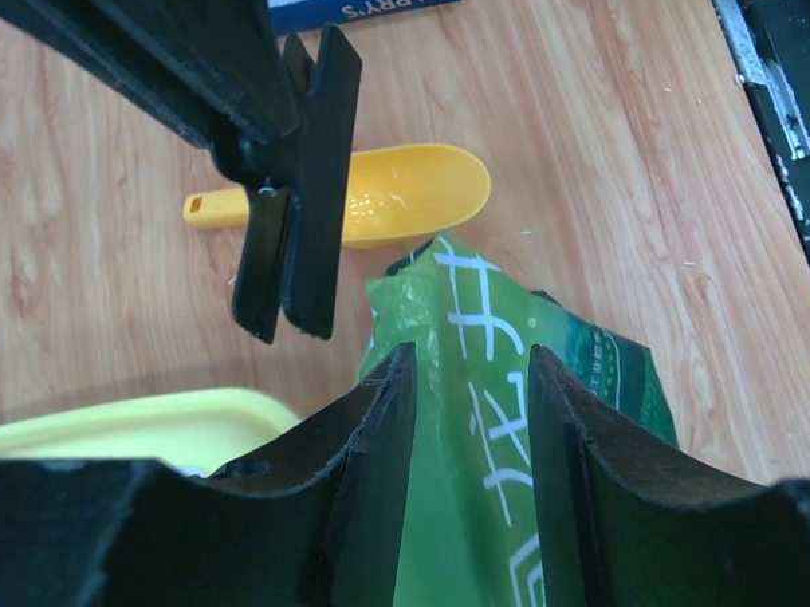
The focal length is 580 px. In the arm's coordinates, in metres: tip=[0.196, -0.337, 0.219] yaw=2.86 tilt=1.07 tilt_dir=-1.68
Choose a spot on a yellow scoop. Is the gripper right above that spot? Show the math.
Yellow scoop: at (417, 184)
Spot straight below the gripper: (513, 363)
Offset right in the image ≈ -0.090 m
Offset up in the image ≈ 0.112 m
Image right, in the arm's axes = (cos(yaw), sin(yaw)) = (cos(2.86), sin(2.86)) = (-0.961, 0.278)
Image up, in the arm's axes = (-sin(yaw), cos(yaw)) = (-0.278, -0.961)
Move = offset right × image right + offset up × image up = -0.090 × (-0.961, 0.278) + 0.112 × (-0.278, -0.961) = (0.055, -0.133) m
New position = tip + move = (0.196, -0.337) + (0.055, -0.133) = (0.251, -0.470) m
Distance to move = √(0.055² + (-0.133)²) = 0.144 m
Lined up (within 0.02 m)? 0.144 ≥ 0.02, so no
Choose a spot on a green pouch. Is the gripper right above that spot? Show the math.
Green pouch: at (452, 306)
Spot straight below the gripper: (513, 363)
Offset right in the image ≈ -0.014 m
Offset up in the image ≈ 0.017 m
Image right, in the arm's axes = (cos(yaw), sin(yaw)) = (cos(2.86), sin(2.86)) = (-0.961, 0.278)
Image up, in the arm's axes = (-sin(yaw), cos(yaw)) = (-0.278, -0.961)
Move = offset right × image right + offset up × image up = -0.014 × (-0.961, 0.278) + 0.017 × (-0.278, -0.961) = (0.009, -0.020) m
New position = tip + move = (0.196, -0.337) + (0.009, -0.020) = (0.205, -0.357) m
Distance to move = √(0.009² + (-0.020)²) = 0.022 m
Lined up (within 0.02 m)? 0.022 ≥ 0.02, so no
